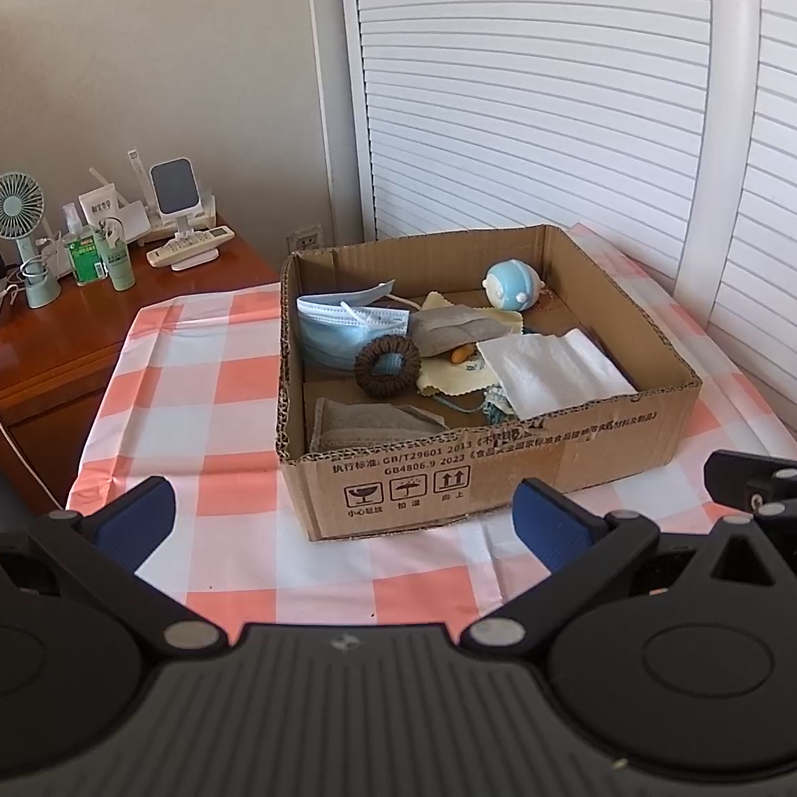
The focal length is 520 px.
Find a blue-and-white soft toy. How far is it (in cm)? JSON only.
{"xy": [514, 285], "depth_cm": 42.3}
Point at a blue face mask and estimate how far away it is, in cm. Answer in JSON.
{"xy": [336, 323], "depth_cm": 37.5}
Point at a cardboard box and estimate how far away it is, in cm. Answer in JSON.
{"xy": [464, 471], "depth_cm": 27.2}
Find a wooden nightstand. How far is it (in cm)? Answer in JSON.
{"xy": [49, 360], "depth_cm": 59.3}
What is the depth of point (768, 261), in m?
0.361
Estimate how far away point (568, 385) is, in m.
0.341
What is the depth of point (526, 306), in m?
0.431
